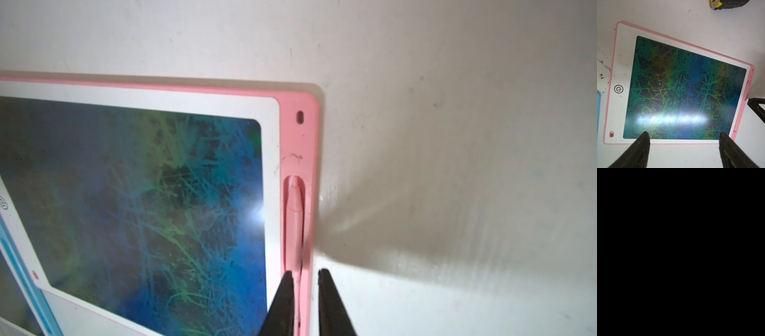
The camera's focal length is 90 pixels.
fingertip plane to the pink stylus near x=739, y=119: 11.2 cm
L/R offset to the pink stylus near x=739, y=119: 14.2 cm to the right
